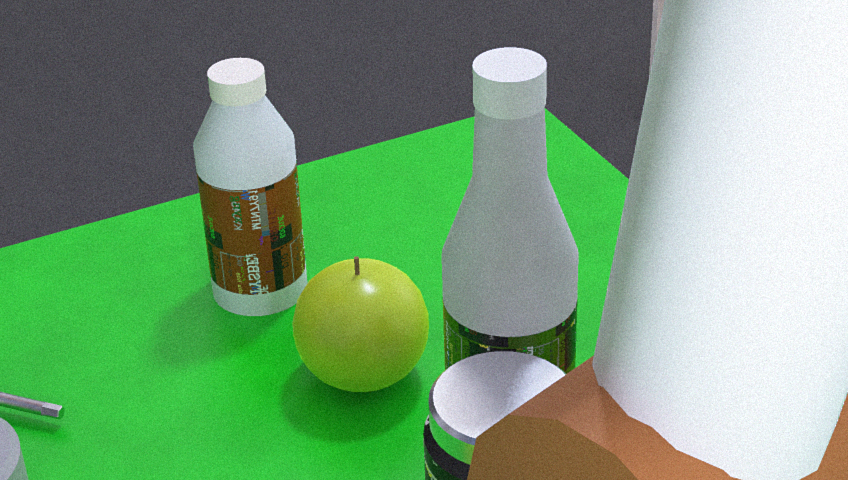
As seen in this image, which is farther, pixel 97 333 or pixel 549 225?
pixel 97 333

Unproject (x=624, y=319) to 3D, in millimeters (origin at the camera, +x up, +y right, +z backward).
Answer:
(-24, 60, -464)

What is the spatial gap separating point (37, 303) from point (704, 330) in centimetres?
55.0

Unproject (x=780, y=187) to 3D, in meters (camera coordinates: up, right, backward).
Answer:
(0.014, 0.092, -0.400)

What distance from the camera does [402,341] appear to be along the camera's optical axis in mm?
788

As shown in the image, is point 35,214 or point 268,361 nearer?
point 268,361

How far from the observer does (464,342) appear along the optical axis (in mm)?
681

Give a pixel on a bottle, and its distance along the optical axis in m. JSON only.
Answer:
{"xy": [249, 194], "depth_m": 0.833}

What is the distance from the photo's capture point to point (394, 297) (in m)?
0.789

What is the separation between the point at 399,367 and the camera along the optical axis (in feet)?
2.606

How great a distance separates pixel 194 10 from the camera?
313.6 cm

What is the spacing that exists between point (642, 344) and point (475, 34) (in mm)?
2587

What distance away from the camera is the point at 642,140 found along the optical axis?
0.439 m

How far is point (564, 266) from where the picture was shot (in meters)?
0.664

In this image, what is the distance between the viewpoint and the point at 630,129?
8.822ft

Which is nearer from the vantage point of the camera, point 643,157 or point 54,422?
point 643,157

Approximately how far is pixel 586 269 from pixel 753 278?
486 mm

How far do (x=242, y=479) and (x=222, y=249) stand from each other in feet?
0.481
